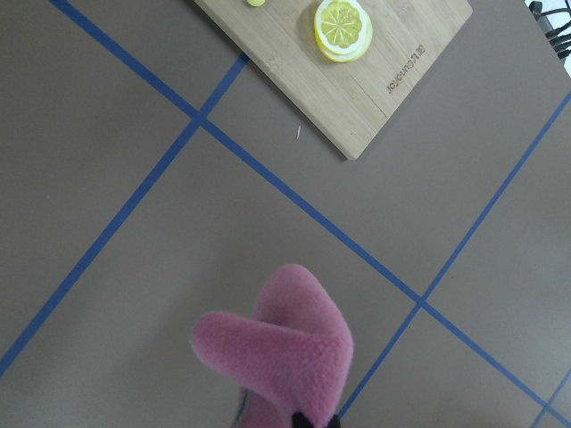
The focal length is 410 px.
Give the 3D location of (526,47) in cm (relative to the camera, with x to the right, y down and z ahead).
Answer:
(32.9, -23.1, 56.5)

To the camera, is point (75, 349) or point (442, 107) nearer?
point (75, 349)

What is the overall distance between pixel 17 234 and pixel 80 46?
182mm

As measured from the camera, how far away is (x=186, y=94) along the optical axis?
1.362 ft

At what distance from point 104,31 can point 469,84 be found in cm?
43.6

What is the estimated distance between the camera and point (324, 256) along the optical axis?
51.1 centimetres

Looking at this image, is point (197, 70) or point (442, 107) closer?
point (197, 70)

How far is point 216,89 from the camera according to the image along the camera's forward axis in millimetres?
425

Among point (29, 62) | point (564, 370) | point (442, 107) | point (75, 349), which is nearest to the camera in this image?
point (29, 62)

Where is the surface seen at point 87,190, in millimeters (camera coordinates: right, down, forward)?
(-190, -25, 399)

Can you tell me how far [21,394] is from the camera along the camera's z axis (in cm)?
41.3

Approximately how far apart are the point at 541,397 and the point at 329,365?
76.5cm

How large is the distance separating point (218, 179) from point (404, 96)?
24.1 cm

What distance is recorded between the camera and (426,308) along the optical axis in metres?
0.59

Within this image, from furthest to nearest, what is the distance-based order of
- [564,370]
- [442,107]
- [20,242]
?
[564,370] → [442,107] → [20,242]

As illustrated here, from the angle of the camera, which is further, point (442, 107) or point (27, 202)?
point (442, 107)

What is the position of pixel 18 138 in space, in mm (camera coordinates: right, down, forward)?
(-239, -70, 370)

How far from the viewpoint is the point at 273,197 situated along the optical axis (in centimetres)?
47.1

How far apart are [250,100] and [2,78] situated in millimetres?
224

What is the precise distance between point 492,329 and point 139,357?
1.714 feet

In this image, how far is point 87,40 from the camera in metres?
0.38

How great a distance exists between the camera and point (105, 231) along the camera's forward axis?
41.2 cm

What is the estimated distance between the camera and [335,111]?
463 mm
